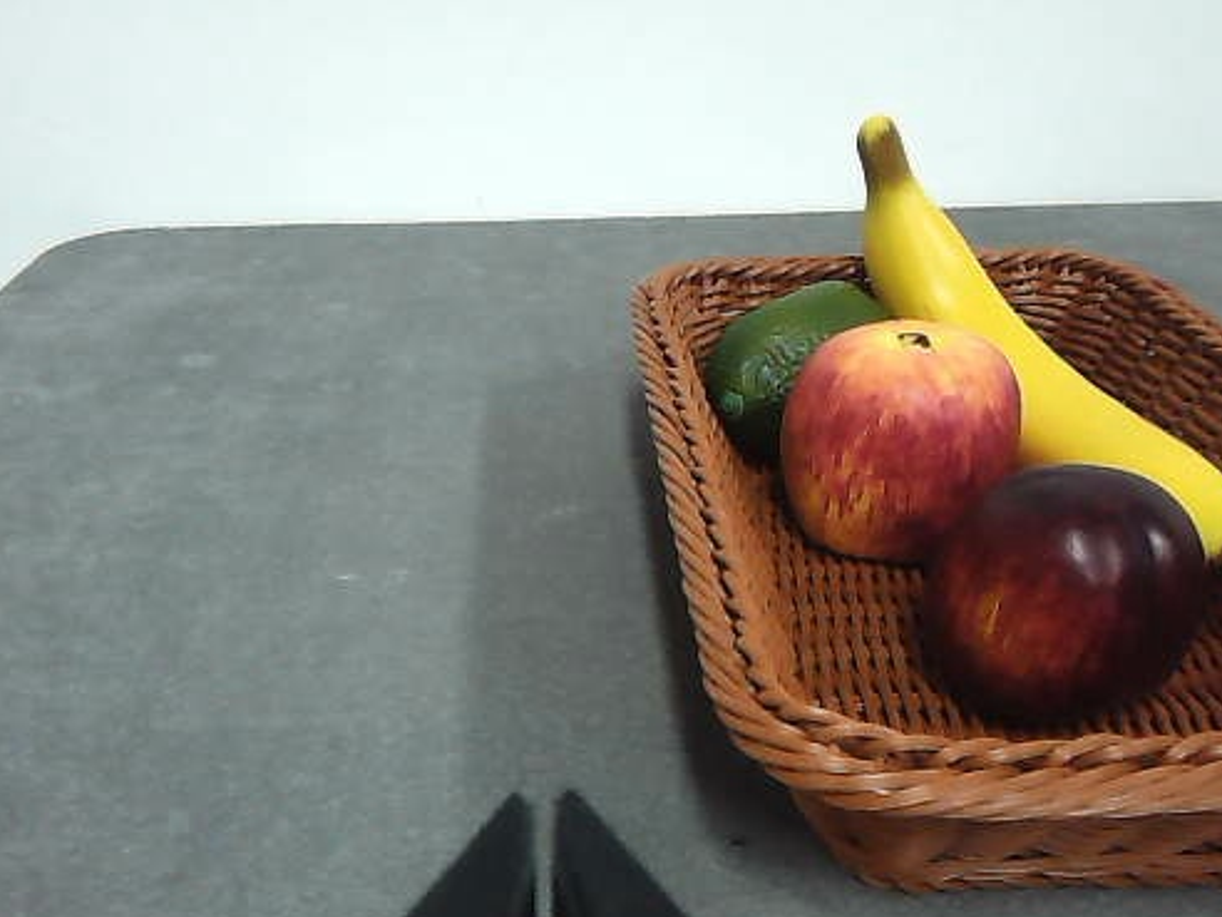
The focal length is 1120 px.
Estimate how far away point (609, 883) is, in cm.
9.9
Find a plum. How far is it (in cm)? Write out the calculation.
Position in the image: (1066, 592)
Edge pixels: (961, 697), (1164, 493)
Size in the image = √((1164 - 961)² + (697 - 493)²) = 288 px
Physical size ≈ 6.8 cm
Distance = focal length × physical size / size in the image = 1120 × 6.8 / 288 = 26.4 cm
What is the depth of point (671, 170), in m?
0.690
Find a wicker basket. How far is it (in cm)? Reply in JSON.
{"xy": [776, 679], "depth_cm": 22.9}
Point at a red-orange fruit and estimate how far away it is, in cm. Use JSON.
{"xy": [897, 438], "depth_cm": 31.9}
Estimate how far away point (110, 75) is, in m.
0.653
